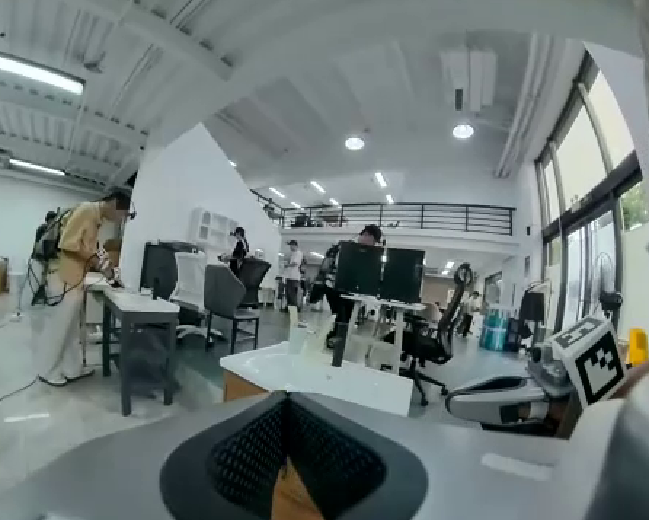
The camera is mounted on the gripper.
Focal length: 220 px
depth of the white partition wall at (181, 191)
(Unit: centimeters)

Estimated at 309.4 cm.

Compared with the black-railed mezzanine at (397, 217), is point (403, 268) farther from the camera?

no

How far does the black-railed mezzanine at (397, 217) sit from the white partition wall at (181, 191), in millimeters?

I'd say 5897 mm.

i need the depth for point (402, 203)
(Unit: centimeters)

Estimated at 643.5 cm.

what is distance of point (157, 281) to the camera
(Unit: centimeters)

Close to 141.0 cm.

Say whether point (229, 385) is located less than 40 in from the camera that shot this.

yes

